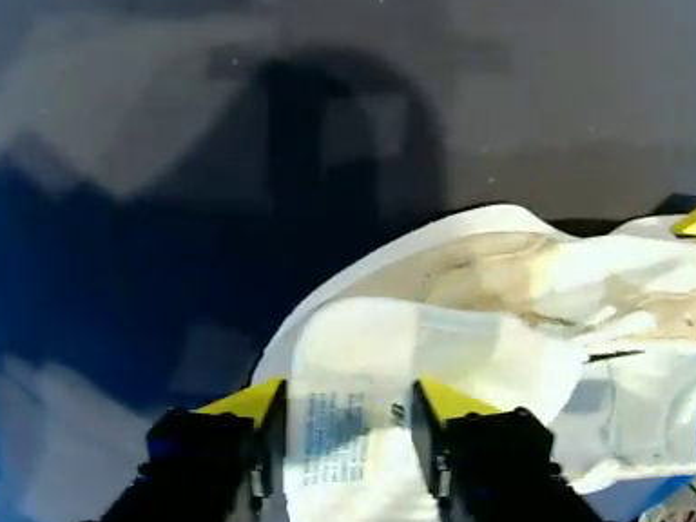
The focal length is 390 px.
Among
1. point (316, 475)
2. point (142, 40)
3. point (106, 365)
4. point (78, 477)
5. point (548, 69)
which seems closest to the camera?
point (316, 475)

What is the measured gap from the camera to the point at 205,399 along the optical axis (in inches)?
7.33

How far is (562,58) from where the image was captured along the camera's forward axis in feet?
0.507

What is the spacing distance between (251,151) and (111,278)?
94mm

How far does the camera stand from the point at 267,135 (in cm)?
15.4

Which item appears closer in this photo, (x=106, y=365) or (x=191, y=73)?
(x=191, y=73)

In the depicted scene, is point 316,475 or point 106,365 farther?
point 106,365

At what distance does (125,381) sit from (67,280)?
63 millimetres

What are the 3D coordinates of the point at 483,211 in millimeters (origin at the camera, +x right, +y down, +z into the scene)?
(61, -22, 165)

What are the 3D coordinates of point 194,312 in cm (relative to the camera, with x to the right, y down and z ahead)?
(-7.3, 2.5, 17.2)

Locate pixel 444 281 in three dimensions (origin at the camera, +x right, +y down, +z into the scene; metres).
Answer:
(0.043, 0.010, 0.168)

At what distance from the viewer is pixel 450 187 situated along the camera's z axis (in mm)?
168

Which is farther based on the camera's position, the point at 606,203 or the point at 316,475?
the point at 606,203

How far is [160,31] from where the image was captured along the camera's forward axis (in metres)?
0.135

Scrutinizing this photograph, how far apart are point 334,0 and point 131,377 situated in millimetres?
214

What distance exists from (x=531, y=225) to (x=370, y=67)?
10.4 cm

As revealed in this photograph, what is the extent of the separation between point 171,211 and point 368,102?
10.0cm

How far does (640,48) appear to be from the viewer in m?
0.155

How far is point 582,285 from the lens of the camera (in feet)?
0.536

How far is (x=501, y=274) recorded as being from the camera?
167mm

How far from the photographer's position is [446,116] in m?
0.159

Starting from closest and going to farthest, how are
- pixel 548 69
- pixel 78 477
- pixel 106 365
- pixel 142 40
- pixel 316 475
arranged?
pixel 316 475 → pixel 142 40 → pixel 548 69 → pixel 106 365 → pixel 78 477

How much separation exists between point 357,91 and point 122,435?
9.23 inches
